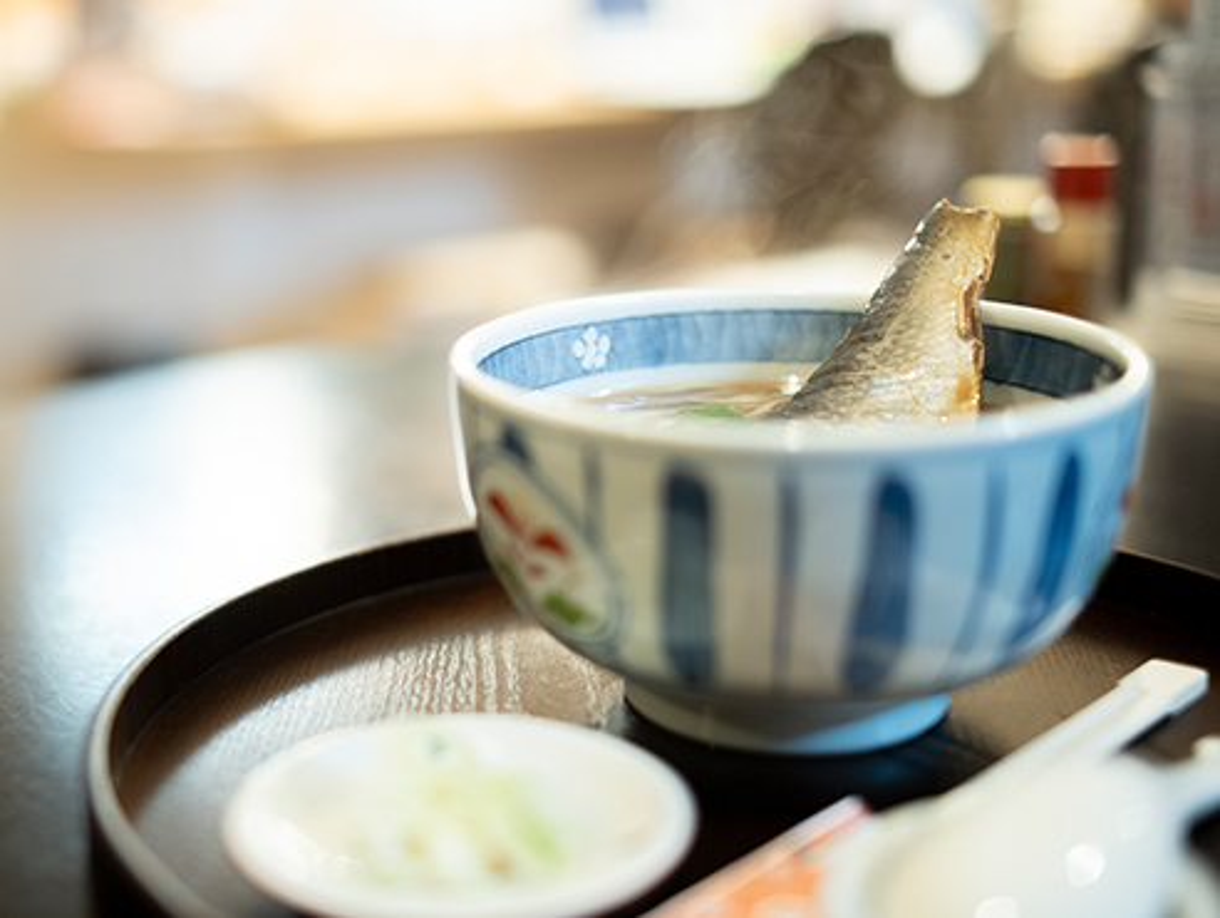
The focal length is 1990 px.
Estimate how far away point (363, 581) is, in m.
0.59
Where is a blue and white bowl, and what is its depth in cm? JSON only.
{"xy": [794, 514], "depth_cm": 42.3}
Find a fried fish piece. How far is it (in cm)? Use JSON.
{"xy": [913, 333], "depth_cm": 52.6}
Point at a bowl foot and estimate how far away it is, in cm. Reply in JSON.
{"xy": [789, 720], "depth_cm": 47.1}
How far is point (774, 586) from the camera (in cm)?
43.0
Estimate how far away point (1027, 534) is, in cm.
43.4
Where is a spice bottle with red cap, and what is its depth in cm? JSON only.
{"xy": [1079, 224], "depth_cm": 101.2}
